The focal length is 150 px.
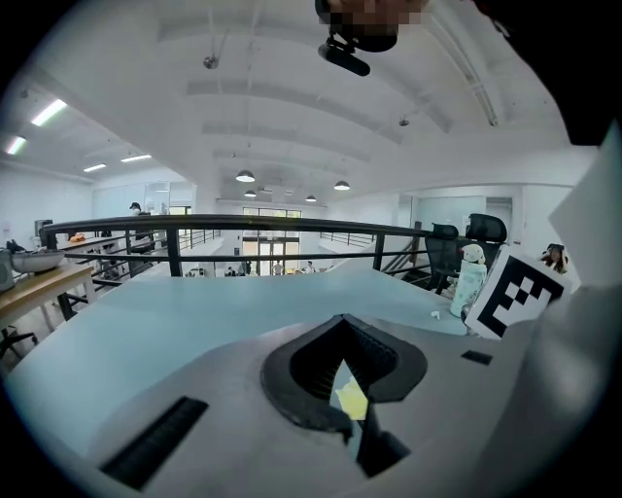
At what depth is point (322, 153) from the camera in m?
4.788

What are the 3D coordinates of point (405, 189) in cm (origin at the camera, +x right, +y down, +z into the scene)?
(301.5, -170.7, 384.7)

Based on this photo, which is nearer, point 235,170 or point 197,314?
point 197,314

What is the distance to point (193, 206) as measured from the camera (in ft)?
14.035

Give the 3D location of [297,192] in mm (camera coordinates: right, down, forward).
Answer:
(-472, -2467, 6621)

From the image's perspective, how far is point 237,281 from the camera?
21.52 inches

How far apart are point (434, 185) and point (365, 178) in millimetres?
2733

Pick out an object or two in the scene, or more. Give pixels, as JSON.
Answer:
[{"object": "cloth", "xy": [352, 400]}]

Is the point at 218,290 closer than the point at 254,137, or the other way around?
the point at 218,290

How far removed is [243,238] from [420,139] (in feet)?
24.458

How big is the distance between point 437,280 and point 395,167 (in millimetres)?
4560

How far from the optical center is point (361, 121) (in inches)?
122.30

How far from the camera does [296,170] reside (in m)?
5.888

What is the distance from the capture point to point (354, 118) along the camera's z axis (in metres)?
3.025

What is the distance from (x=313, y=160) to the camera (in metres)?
5.248

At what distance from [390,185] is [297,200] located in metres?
4.011

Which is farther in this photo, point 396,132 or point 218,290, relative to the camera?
point 396,132

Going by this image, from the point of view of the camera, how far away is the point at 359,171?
555.8cm
